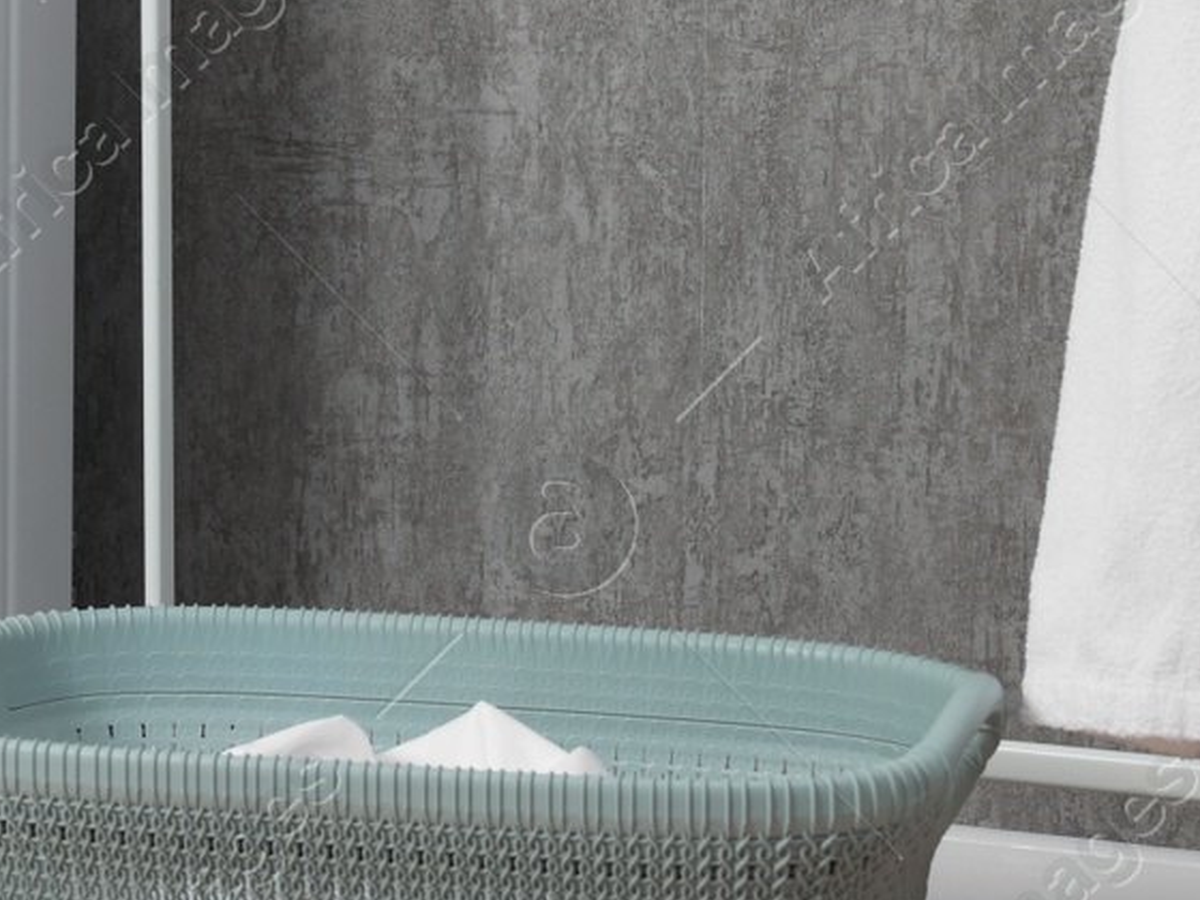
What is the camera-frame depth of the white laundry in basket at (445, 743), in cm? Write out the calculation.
Edges: (233, 748), (605, 769)
Physical size across the view ~ 21.1 cm
Apparent size = sqrt((605 - 233)**2 + (769 - 748)**2) = 373 px
Focal length ~ 9330 px
Distance from the camera = focal length * physical size / apparent size = 9330 * 21.1 / 373 = 527.8 cm
